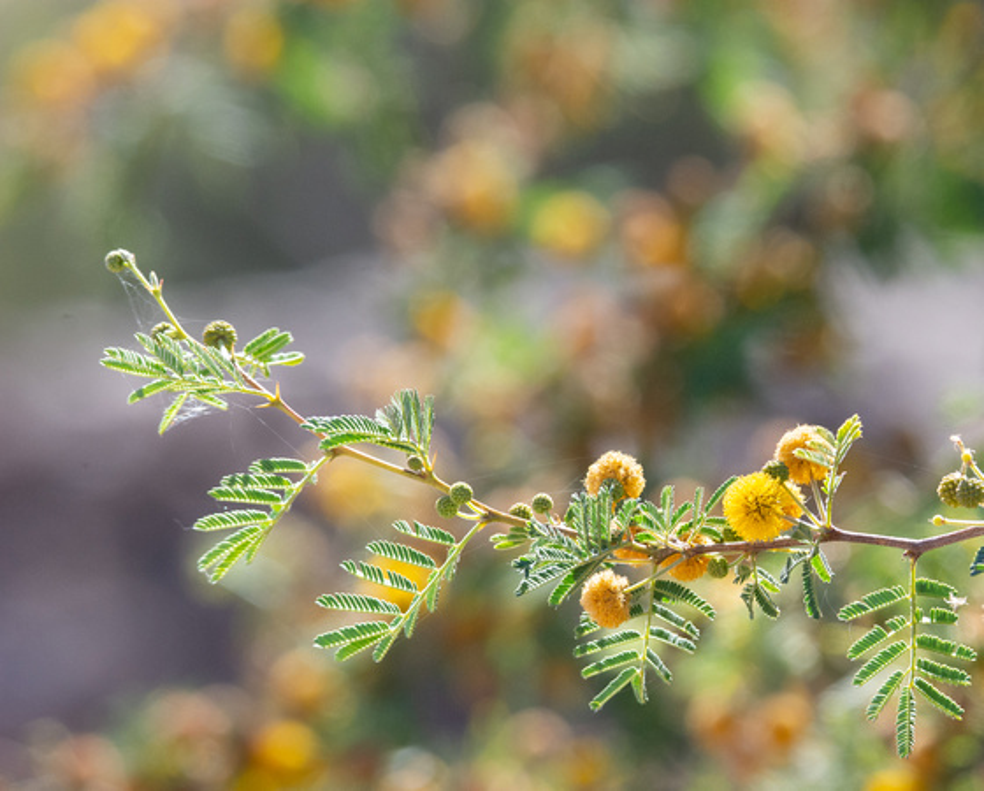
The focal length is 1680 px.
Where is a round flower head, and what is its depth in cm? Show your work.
Position in the image: (759, 507)
Edge pixels: (724, 500), (802, 512)
Apparent size = sqrt((802 - 724)^2 + (512 - 500)^2) = 79 px
Physical size: about 1.1 cm
Depth = focal length * physical size / apparent size = 1680 * 1.1 / 79 = 23.4 cm
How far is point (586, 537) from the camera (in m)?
0.24
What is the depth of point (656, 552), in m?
0.24
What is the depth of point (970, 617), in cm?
32.0
